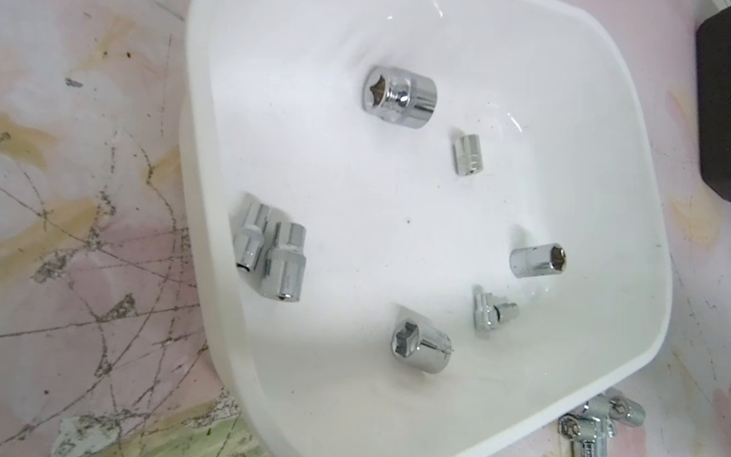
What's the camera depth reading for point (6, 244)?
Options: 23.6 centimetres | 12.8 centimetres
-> 12.8 centimetres
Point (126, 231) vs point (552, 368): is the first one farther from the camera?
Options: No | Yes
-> No
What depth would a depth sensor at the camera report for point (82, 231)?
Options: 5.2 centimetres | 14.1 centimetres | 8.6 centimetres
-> 14.1 centimetres
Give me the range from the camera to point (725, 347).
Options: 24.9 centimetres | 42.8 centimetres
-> 42.8 centimetres
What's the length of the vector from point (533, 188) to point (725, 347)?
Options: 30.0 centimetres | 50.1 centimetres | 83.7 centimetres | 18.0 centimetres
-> 30.0 centimetres
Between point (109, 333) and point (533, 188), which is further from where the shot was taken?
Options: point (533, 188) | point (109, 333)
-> point (533, 188)
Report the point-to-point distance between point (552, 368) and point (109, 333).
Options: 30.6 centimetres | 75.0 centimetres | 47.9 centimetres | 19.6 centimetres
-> 19.6 centimetres
